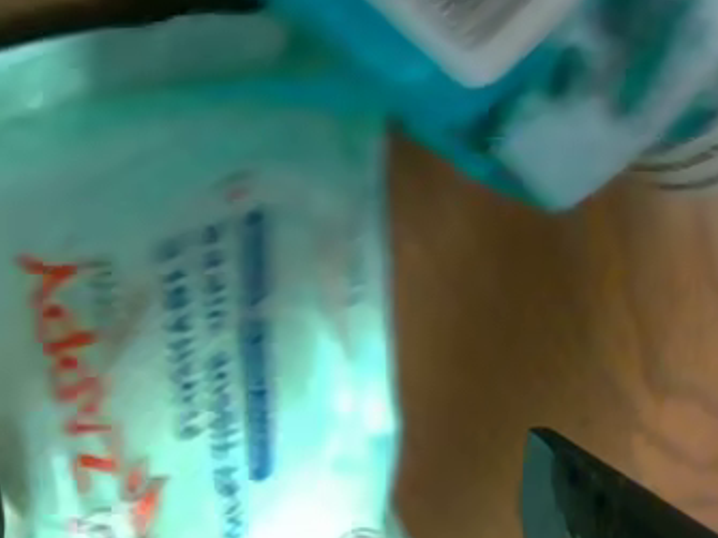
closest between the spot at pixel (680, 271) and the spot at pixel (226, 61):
spot at pixel (226, 61)
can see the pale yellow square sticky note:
no
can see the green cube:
no
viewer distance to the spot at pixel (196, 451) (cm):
10.1
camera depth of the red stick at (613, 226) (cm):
not in the image
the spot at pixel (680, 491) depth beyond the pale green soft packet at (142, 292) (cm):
26.9
